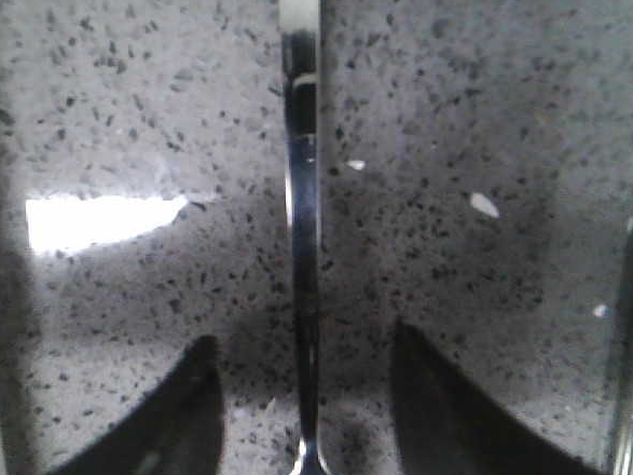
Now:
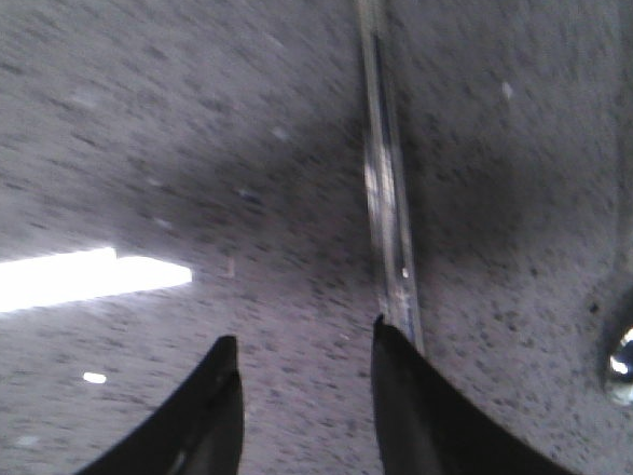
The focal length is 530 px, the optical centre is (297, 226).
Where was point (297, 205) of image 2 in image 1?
[544, 223]
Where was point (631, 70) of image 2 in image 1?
out of view
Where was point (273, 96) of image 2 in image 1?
[550, 66]
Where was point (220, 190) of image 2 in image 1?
[445, 189]
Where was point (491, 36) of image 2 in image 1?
out of view
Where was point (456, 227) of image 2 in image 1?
out of view
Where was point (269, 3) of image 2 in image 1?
out of view
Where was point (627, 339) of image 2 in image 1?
out of view
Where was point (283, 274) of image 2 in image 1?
[502, 313]
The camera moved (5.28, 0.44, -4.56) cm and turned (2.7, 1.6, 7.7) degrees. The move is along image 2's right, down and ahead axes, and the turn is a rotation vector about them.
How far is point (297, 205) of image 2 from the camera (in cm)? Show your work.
Same point in image 1: (544, 223)
Lens distortion: small
With the camera's turn undone = (544, 223) rotated by (-2.7, -1.6, -7.7) degrees = (525, 216)
Disparity in x = 525 - 297 = 228 px
Pixels from centre = 525 - 297 = 228 px
Depth = (focal length * move right - pixels from centre * move ahead) / disparity = (530 * 5.28 - 228 * (-4.56)) / 228 = (2798.4 - (-1039.68)) / 228 = 3838.08 / 228 = 16.8 cm
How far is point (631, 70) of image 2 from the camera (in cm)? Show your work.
Same point in image 1: out of view, so can't triangulate
Estimated depth ~ 17.0 cm
